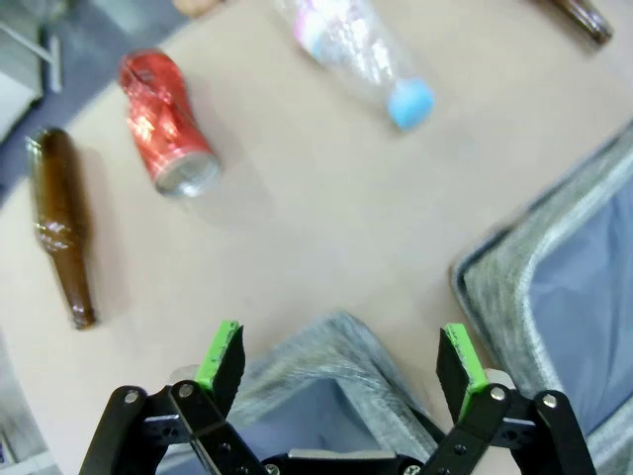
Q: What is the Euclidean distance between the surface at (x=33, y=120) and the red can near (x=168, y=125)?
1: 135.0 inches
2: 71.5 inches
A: 2
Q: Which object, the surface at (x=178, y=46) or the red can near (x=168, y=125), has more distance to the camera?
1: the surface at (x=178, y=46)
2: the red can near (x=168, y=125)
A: 1
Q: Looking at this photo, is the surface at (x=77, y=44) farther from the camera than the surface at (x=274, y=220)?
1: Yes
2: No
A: 1
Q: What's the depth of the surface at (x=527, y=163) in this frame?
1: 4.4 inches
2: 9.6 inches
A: 2
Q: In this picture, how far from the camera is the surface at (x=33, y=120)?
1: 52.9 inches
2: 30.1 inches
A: 1
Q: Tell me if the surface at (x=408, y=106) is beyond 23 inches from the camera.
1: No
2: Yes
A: 1
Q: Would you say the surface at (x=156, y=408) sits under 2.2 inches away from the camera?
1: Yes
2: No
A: 2
